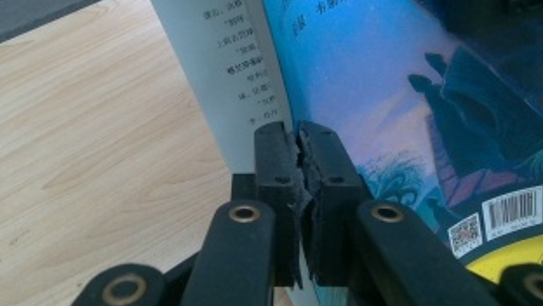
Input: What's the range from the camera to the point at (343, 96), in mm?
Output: 135 mm
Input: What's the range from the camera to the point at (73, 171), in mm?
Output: 279 mm
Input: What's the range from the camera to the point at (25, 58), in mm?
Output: 342 mm
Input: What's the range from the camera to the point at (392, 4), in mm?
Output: 149 mm
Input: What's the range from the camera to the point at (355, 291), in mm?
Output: 75 mm
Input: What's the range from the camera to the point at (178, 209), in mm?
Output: 267 mm
